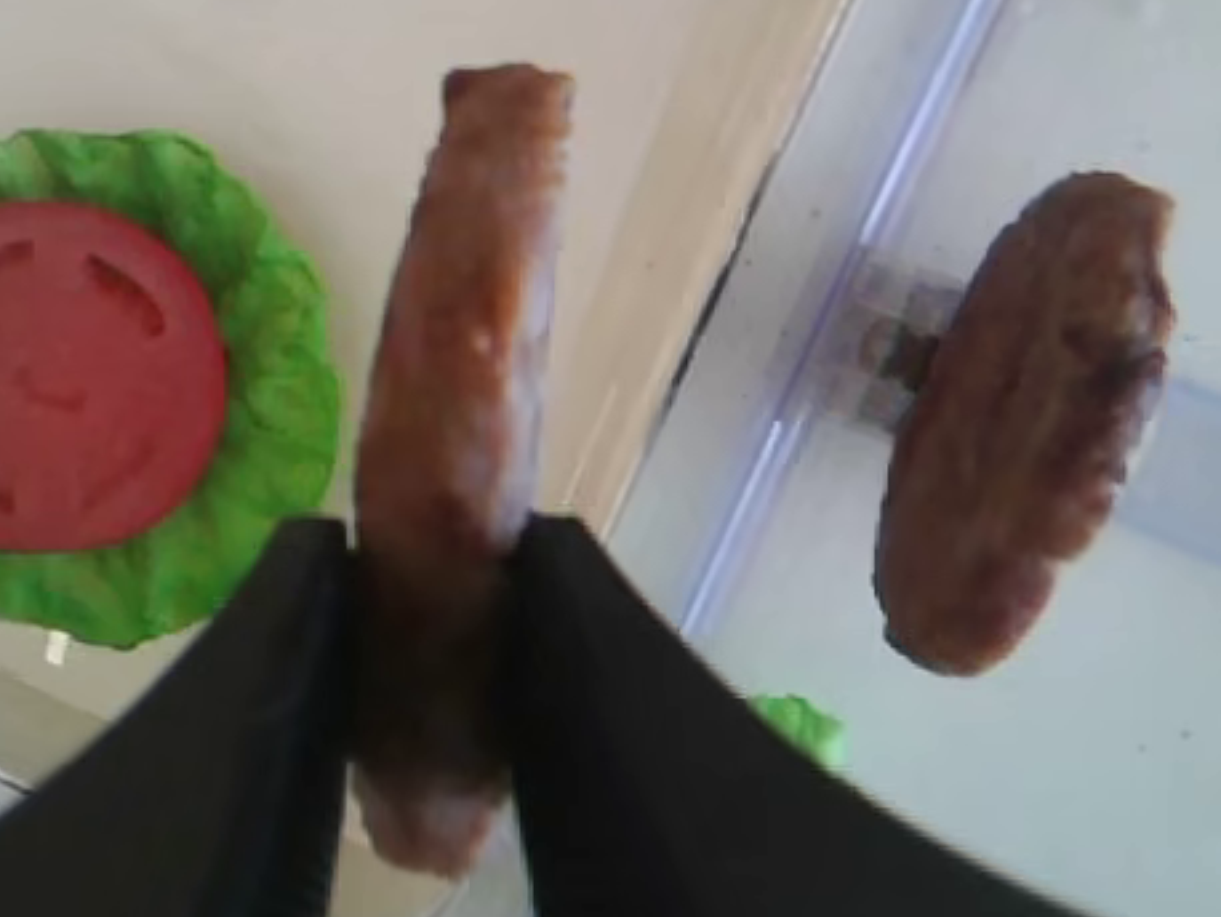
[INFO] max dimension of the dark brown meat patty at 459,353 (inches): 3
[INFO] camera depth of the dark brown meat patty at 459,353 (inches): 4
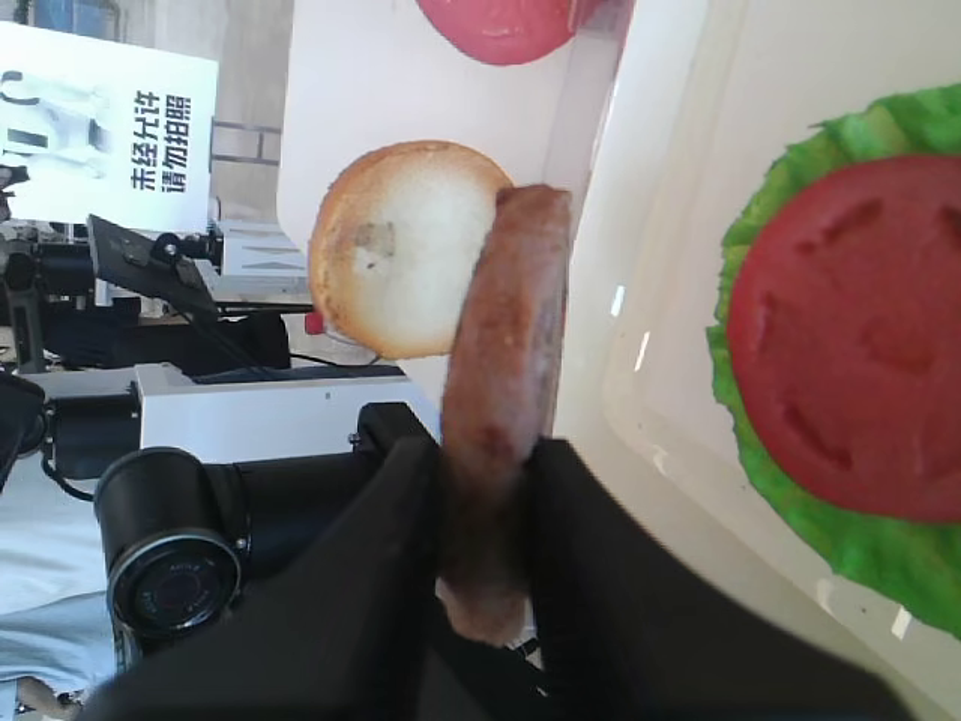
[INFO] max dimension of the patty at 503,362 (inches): 3
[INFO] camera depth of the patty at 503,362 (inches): 4
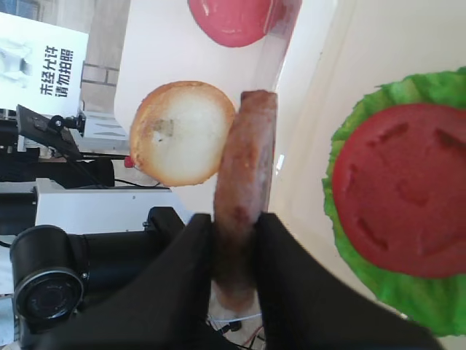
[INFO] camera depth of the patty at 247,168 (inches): 4
